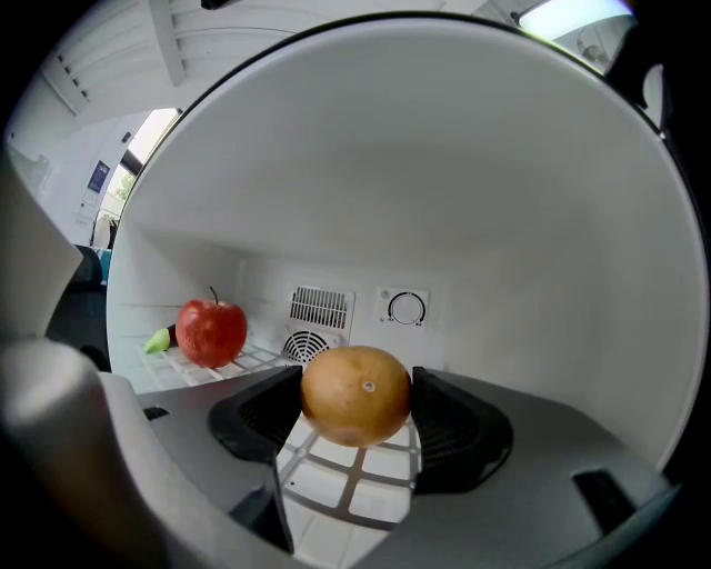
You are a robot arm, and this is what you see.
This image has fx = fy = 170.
Q: Please report the distance between the lens and the apple at <211, 330>. Report lengths in metres. Tell me briefly.
A: 0.125 metres, roughly.
Q: Please report the distance between the lens and the orange at <357, 392>. Report lengths in metres. Tell me briefly.
A: 0.068 metres, roughly.
Q: Please report the distance between the lens and pixel <360, 268>. Report lengths in metres. Tell me briefly.
A: 0.218 metres, roughly.
Q: Please report the distance between the lens and pixel <320, 281>. Report lengths in metres. Tell me briefly.
A: 0.232 metres, roughly.
